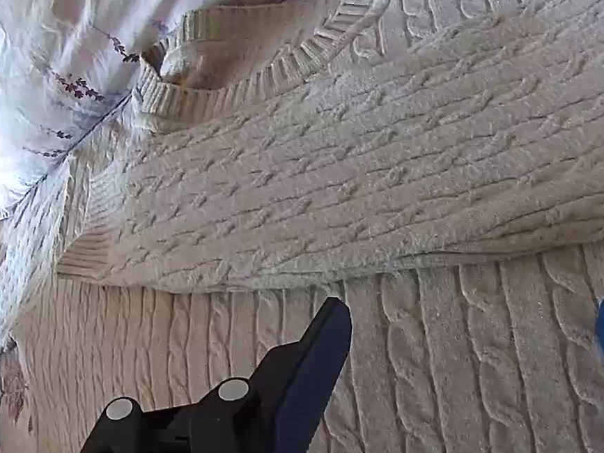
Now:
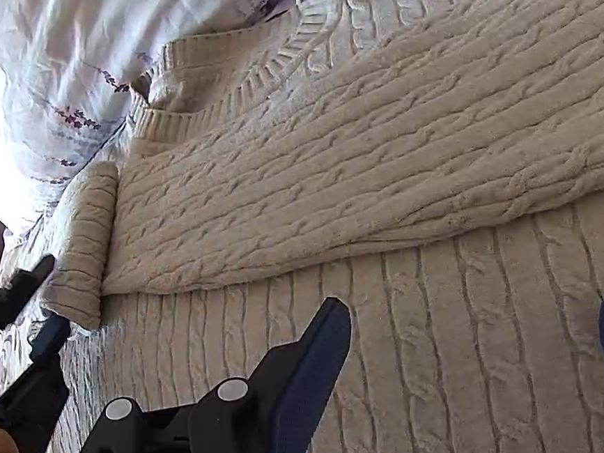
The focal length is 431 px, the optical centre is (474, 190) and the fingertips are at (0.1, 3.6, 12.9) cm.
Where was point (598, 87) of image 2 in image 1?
out of view
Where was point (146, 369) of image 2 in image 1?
[154, 374]
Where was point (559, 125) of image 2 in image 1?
out of view
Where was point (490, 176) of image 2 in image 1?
[587, 191]
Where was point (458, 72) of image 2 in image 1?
[537, 74]
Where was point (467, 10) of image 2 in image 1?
[540, 10]
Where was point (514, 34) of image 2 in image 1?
[597, 42]
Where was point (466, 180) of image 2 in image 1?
[560, 194]
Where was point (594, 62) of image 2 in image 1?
out of view
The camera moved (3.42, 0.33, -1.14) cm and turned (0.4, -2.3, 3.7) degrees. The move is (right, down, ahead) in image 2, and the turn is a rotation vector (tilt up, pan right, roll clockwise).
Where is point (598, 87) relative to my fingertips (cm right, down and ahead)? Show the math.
In image 1: out of view, so can't triangulate
Depth ~ 14.2 cm
Right of the camera ~ 4.3 cm
Down from the camera ~ -3.6 cm
From the fingertips = (right, down, depth) - fingertips = (4.3, -3.6, 14.2) - (0.1, 3.6, 12.9) = (4.2, -7.2, 1.3) cm
Between the fingers? no
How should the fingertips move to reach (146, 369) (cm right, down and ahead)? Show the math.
In image 1: (154, 374)
Lens distortion: too large to triangulate
Depth ~ 15.5 cm
Right of the camera ~ -16.5 cm
Down from the camera ~ 9.0 cm
From the fingertips = (right, down, depth) - fingertips = (-16.5, 9.0, 15.5) - (0.1, 3.6, 12.9) = (-16.6, 5.4, 2.6) cm
Between the fingers? no
